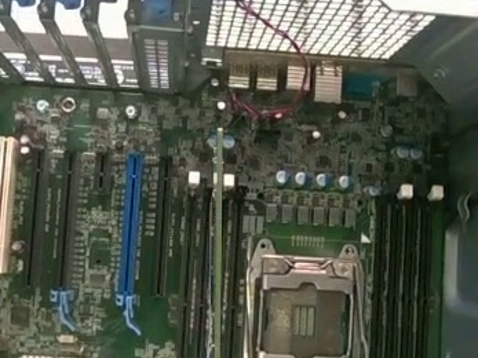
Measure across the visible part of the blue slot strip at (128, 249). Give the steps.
True span ≈ 10.9 cm
Edge pixels: (127, 326), (131, 153)
Span in the image = √((131 − 127)² + (326 − 153)²) = 173 px
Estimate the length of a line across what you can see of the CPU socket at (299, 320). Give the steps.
True span ≈ 7.6 cm
Edge pixels: (247, 318), (363, 324)
Span in the image = √((363 − 247)² + (324 − 318)²) = 116 px
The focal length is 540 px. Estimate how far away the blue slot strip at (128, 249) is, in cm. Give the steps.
Depth = focal length × true span ÷ span in the image = 540 × 10.9 ÷ 173 = 34.0 cm
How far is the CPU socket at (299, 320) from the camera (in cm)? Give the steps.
Depth = focal length × true span ÷ span in the image = 540 × 7.6 ÷ 116 = 35.4 cm
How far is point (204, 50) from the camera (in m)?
0.33
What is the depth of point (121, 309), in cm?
34.9
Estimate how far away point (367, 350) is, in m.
0.34
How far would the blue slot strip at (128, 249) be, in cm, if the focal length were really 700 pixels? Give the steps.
Depth = focal length × true span ÷ span in the image = 700 × 10.9 ÷ 173 = 44.1 cm
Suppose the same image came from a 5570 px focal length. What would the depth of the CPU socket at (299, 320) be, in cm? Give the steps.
Depth = focal length × true span ÷ span in the image = 5570 × 7.6 ÷ 116 = 364.9 cm
